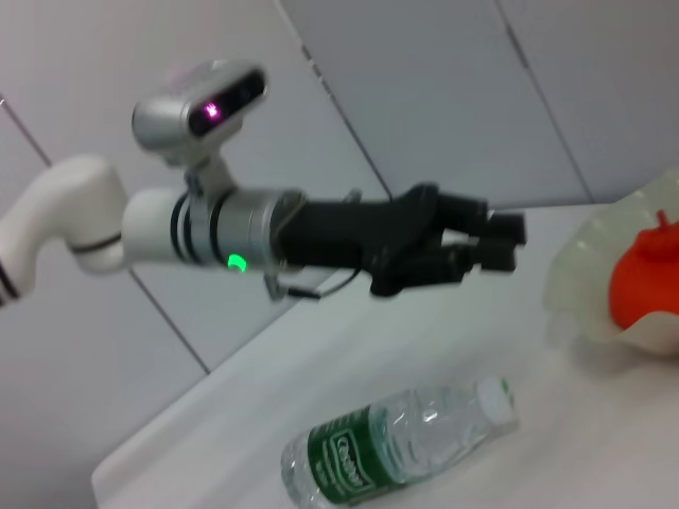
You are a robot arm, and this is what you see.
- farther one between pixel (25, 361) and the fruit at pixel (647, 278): pixel (25, 361)
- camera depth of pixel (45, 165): 82.5 centimetres
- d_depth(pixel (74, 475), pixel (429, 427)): 40.4 centimetres
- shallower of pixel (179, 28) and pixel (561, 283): pixel (561, 283)
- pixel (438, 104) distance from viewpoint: 82.3 centimetres
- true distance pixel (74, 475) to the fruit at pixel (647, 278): 74.9 centimetres
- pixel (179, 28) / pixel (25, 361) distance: 49.0 centimetres
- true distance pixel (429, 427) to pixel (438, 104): 49.4 centimetres
